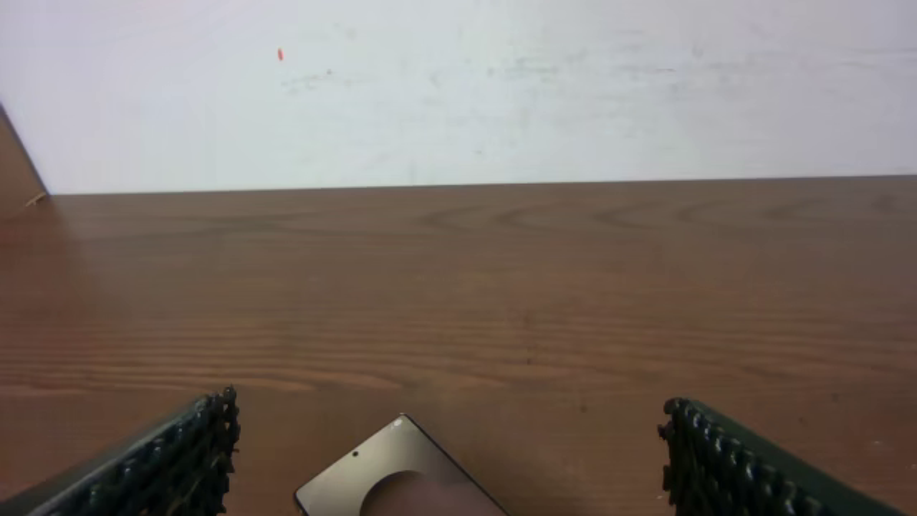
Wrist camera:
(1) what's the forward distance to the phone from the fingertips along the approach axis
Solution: 4.0 inches
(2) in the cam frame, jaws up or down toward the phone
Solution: Down
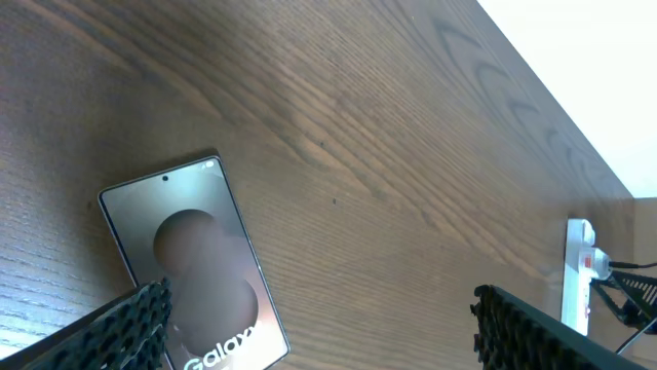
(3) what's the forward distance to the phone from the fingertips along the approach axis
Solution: 4.6 inches
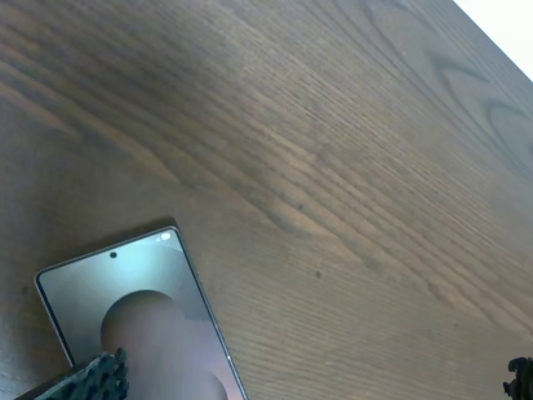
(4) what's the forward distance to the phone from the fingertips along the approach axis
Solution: 4.8 inches
